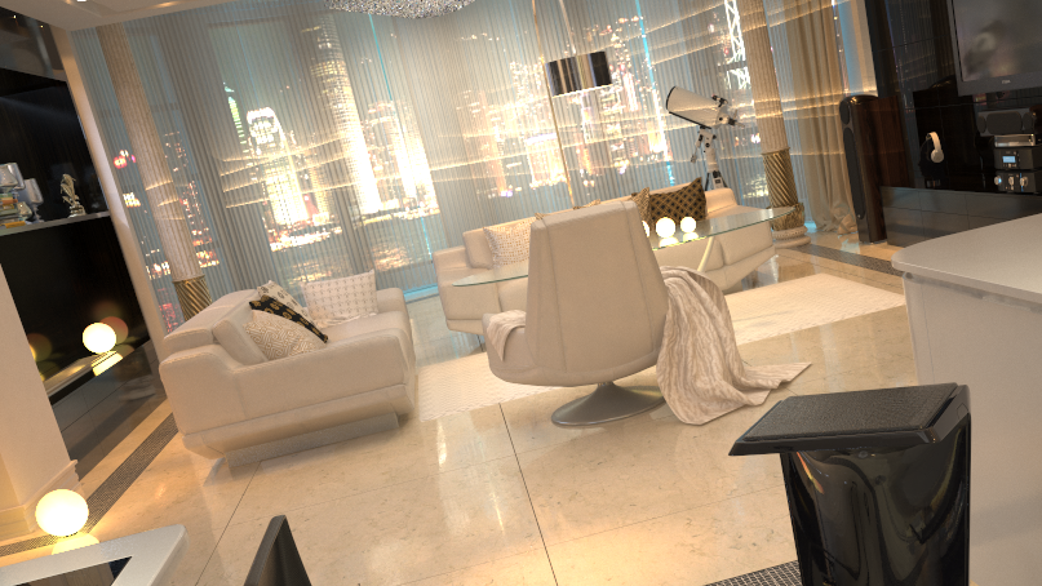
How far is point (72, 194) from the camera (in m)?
7.827
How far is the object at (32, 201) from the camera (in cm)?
780.9
